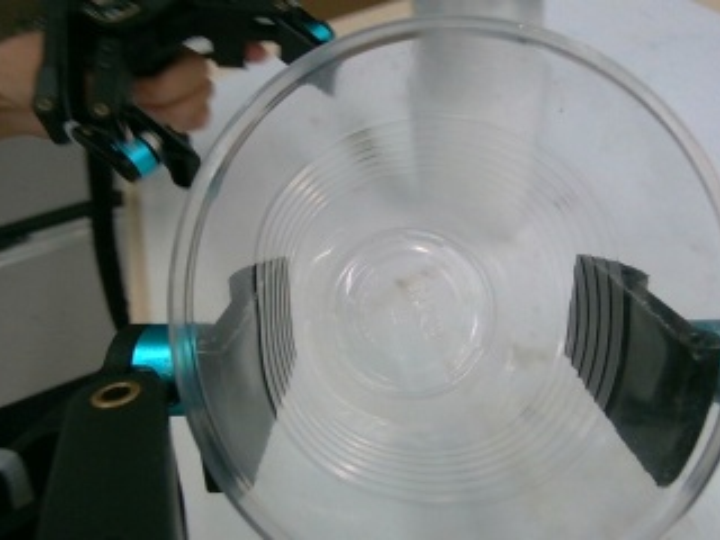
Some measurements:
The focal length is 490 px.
Input: Is point (223, 505) further back in the scene than point (46, 160)?
(A) No
(B) Yes
Output: (A)
Input: In this picture, how far from the camera is point (320, 25)?
(A) 74 centimetres
(B) 44 centimetres
(C) 15 centimetres
(D) 26 centimetres
Output: (D)
Input: From where this photo was taken, how far away is point (48, 235)?
(A) 85 centimetres
(B) 143 centimetres
Output: (B)
Input: Less than 50 centimetres between the lens and point (30, 70)?
(A) No
(B) Yes
Output: (B)
Input: Estimate depth: point (374, 412).
(A) 7 centimetres
(B) 12 centimetres
Output: (B)
Input: How far is it from point (223, 505) over to point (374, 412)?
(A) 13 centimetres
(B) 5 centimetres
(C) 8 centimetres
Output: (A)
Input: how far away is point (30, 70) from point (482, 430)
(A) 6 centimetres
(B) 14 centimetres
(C) 30 centimetres
Output: (C)
Input: camera to point (482, 430) distance pls
(A) 6 centimetres
(B) 24 centimetres
(C) 3 centimetres
(D) 12 centimetres
Output: (D)
